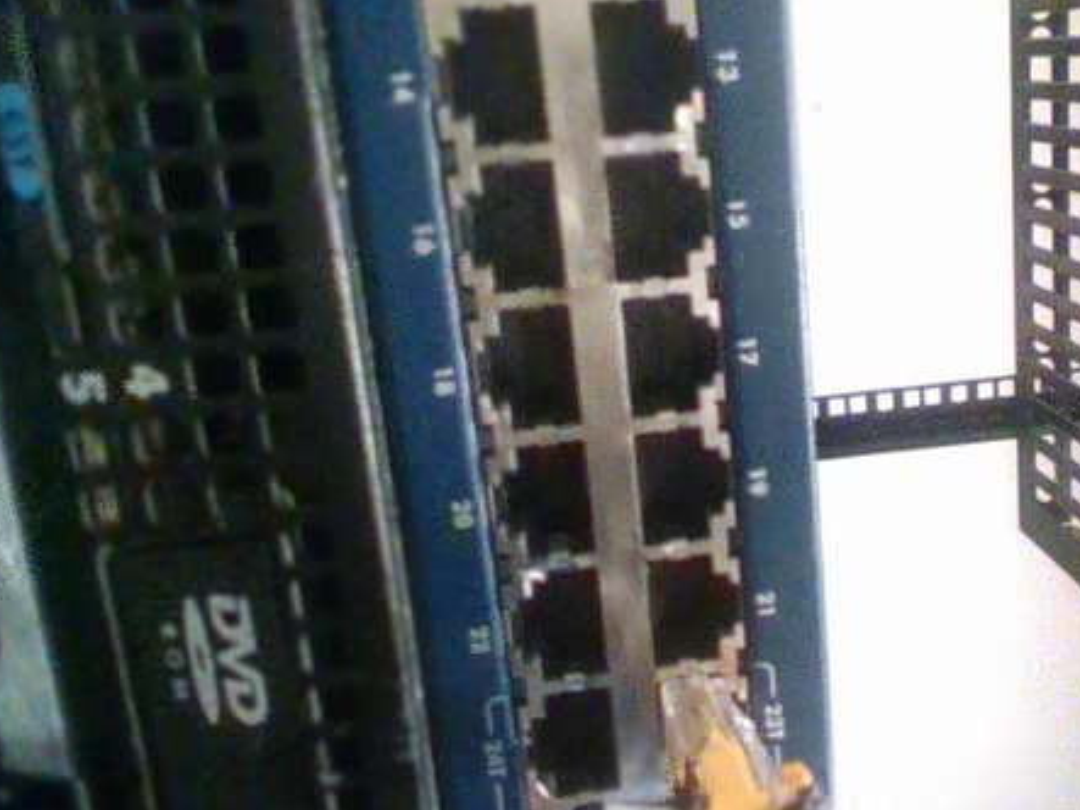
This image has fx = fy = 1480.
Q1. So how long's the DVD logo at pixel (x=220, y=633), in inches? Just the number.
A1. 0.5

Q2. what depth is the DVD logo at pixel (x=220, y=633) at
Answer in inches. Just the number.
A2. 5.6

